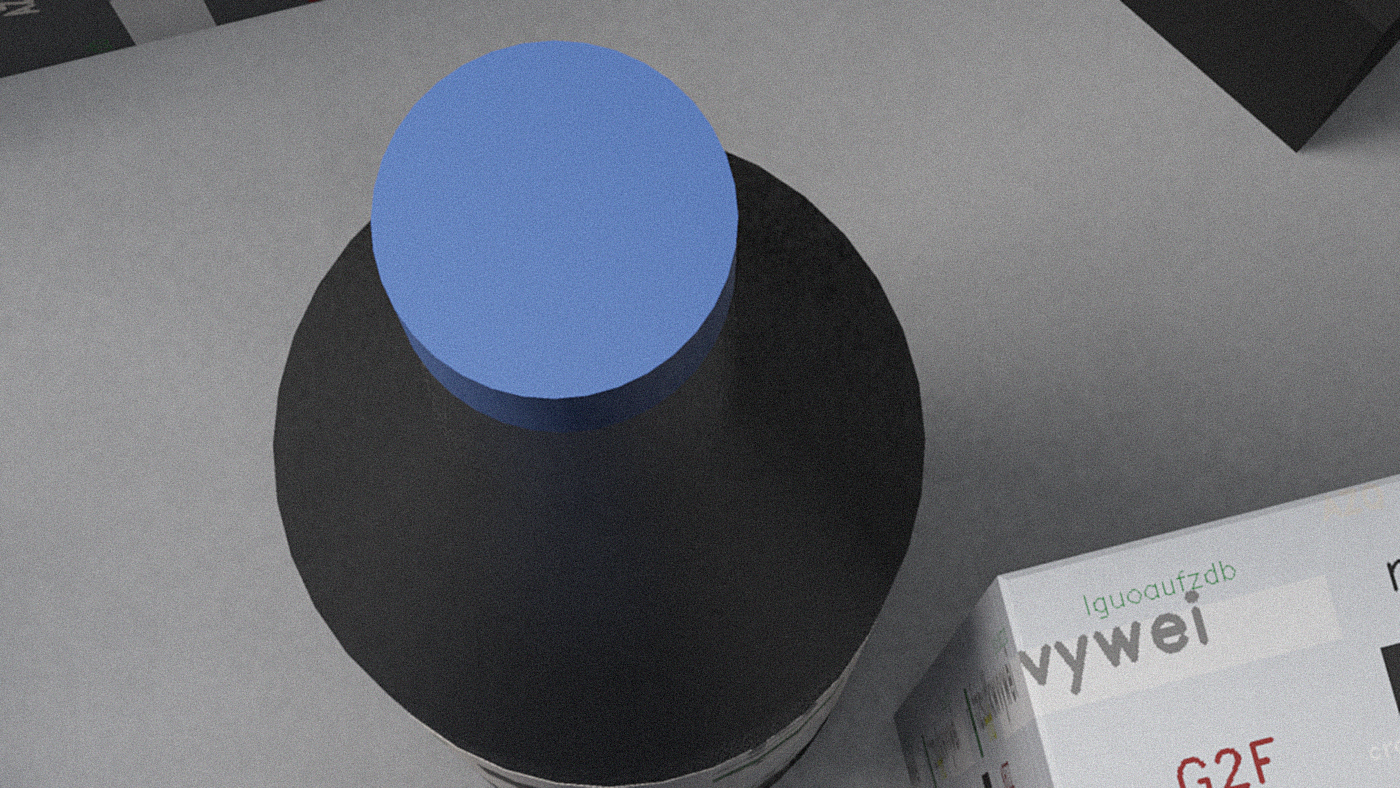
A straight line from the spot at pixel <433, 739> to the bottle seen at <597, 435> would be 0.280 m long.
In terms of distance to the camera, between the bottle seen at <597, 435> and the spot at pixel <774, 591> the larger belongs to the spot at pixel <774, 591>.
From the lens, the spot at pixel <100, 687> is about 0.561 m away.
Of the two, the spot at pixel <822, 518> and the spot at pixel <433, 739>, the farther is the spot at pixel <433, 739>.
